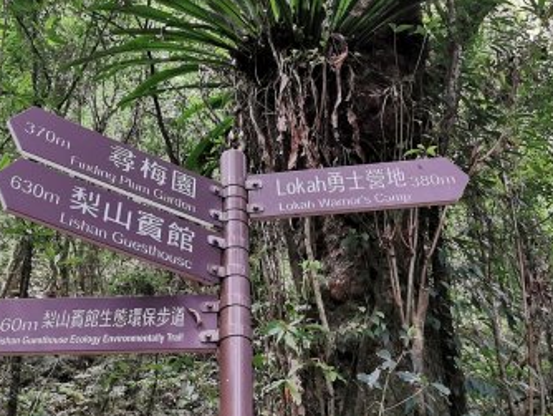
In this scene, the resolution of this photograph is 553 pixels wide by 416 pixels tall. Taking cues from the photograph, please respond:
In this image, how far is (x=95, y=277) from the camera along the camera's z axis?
13.3 feet

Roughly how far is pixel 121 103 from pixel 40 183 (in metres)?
1.46

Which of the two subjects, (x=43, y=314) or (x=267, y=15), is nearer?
(x=43, y=314)

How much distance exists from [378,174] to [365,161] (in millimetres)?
879

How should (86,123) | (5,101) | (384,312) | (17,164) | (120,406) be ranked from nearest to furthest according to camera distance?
(17,164), (384,312), (5,101), (120,406), (86,123)

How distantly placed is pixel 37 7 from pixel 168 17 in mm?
771

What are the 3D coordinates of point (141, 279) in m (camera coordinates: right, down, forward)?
(-0.86, 0.45, 4.20)

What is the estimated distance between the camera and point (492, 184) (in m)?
2.85

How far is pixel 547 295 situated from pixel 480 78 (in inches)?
37.7

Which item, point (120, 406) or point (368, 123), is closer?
point (368, 123)

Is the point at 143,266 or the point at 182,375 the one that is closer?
the point at 182,375

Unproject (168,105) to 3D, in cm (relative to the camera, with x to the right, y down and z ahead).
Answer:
(-83, -78, 495)

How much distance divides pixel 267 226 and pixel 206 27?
2.68 ft

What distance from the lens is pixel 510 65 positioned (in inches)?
111

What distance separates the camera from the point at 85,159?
1.51 meters

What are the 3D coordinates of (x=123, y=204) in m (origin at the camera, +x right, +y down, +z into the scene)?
(-0.36, -0.01, 1.52)

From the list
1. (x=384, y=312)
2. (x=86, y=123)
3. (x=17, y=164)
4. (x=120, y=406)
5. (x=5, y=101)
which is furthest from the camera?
(x=86, y=123)

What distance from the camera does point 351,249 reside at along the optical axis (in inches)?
95.9

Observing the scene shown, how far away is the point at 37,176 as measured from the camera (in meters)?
1.42

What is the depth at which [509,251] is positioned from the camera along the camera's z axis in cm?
282

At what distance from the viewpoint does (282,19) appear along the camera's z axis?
2415 mm

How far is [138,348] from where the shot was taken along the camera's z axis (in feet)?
4.88

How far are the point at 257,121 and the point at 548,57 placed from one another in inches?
58.5
